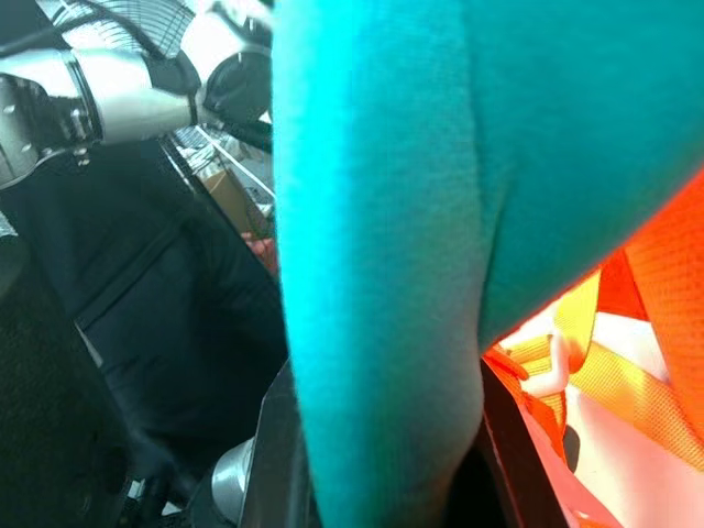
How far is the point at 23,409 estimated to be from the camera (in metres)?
0.20

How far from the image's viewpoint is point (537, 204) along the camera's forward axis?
0.06m

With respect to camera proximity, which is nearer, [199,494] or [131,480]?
[131,480]

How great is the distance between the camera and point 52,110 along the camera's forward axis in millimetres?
264

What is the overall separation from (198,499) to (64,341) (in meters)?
0.21

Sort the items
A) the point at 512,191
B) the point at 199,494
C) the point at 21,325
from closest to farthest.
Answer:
the point at 512,191 < the point at 21,325 < the point at 199,494

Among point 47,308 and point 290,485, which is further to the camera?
point 47,308

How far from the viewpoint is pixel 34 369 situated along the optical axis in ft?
0.71

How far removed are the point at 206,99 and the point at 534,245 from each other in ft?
1.00

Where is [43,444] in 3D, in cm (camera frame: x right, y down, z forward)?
(-14.6, 8.8, 20.7)

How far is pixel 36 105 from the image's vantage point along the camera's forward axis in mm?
257

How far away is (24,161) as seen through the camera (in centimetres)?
25.3

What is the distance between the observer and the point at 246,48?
29.7 centimetres

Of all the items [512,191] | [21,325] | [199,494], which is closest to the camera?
[512,191]

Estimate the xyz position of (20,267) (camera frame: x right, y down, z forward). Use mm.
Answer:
(-176, 2, 232)

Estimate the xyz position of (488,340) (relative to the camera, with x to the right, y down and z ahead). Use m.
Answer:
(0.021, 0.011, 0.062)

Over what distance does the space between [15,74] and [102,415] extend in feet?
0.68

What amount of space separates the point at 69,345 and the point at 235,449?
0.20m

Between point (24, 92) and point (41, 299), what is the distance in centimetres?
12.3

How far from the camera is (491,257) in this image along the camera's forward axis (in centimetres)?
5.7

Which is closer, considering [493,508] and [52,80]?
[493,508]

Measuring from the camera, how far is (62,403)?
0.22 meters

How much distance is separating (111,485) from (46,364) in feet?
0.25
